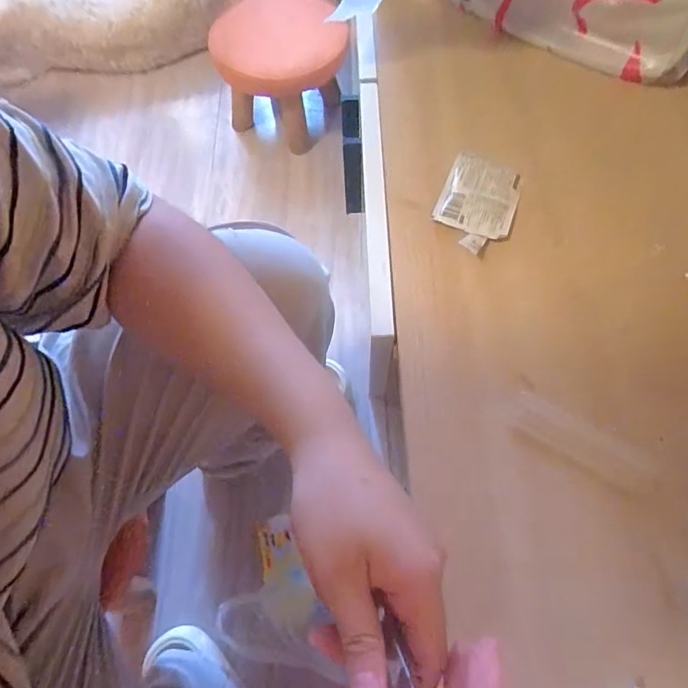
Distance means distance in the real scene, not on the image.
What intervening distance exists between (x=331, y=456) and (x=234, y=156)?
1.109 metres

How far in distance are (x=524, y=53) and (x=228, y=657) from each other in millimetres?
853

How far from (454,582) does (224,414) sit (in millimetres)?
207

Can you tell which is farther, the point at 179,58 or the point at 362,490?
the point at 179,58

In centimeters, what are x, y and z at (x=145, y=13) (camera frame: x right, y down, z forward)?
(-49.6, -82.6, 112.5)

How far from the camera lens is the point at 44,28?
1098 millimetres

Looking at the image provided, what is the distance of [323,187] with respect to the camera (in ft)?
3.378

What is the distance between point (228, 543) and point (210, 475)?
4.32 inches

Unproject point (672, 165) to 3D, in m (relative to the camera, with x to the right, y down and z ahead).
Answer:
(0.331, -0.179, 0.454)

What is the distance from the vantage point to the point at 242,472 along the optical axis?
730 mm

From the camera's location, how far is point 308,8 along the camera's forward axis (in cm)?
99.8

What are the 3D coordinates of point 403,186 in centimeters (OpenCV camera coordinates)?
(5.4, -14.5, 41.3)

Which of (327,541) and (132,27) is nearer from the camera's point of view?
(327,541)

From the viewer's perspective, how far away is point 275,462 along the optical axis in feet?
2.363

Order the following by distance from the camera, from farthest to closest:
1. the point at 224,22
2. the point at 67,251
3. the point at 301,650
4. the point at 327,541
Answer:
the point at 224,22, the point at 301,650, the point at 67,251, the point at 327,541

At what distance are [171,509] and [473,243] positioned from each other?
2.088 ft

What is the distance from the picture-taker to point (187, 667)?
1.955ft

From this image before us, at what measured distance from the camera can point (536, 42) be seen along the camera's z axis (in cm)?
47.9

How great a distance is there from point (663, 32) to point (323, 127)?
873mm

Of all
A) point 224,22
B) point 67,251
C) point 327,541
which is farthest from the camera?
point 224,22

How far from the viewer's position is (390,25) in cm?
52.1

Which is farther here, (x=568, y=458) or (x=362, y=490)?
(x=568, y=458)

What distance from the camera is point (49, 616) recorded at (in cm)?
35.1
